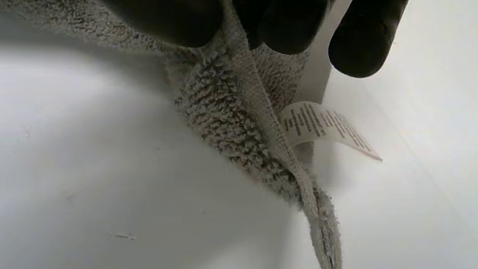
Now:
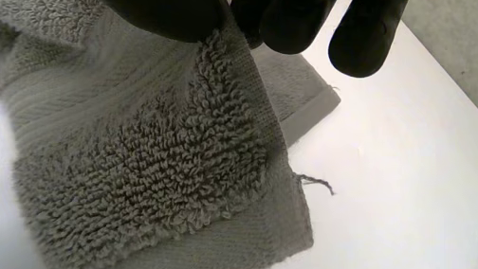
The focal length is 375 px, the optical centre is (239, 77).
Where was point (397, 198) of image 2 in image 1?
out of view
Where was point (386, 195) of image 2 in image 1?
out of view
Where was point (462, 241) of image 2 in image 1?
out of view
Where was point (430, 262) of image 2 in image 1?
out of view
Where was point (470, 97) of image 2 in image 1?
out of view
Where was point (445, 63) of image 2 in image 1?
out of view
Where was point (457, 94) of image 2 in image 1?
out of view
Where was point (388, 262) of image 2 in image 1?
out of view
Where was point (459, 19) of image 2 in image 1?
out of view
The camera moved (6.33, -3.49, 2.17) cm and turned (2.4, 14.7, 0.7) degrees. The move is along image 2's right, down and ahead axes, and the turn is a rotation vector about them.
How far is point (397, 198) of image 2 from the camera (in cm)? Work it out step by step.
In image 1: out of view, so can't triangulate
Estimated depth ≈ 33.3 cm
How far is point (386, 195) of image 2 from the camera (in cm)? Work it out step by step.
In image 1: out of view, so can't triangulate
Estimated depth ≈ 32.6 cm
